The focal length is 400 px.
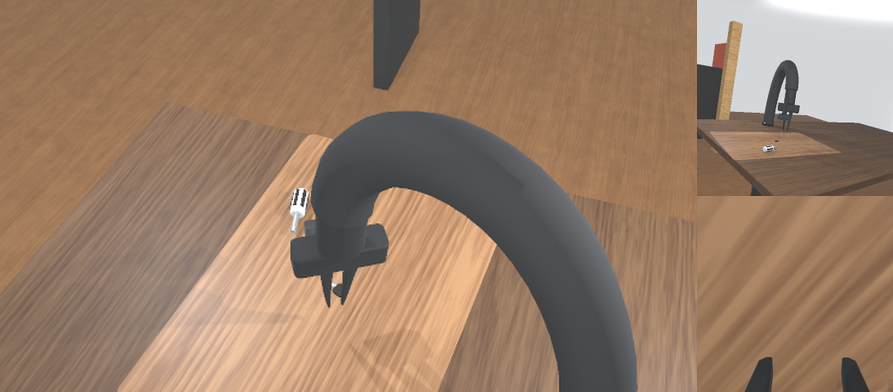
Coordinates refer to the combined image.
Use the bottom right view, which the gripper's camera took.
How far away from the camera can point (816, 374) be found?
0.150 metres

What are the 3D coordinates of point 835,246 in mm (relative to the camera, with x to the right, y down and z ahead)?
(13, -15, 129)

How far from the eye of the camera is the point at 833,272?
0.133 m

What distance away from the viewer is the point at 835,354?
14.6 cm

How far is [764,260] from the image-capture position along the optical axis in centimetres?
13.3

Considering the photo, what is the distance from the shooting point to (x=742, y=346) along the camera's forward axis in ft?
0.484

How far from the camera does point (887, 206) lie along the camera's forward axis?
4.82 inches

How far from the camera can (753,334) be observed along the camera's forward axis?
0.476ft

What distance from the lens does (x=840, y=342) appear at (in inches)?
5.66

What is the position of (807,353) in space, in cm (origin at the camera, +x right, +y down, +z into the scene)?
(0.5, 2.2, 14.7)

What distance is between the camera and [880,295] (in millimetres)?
135
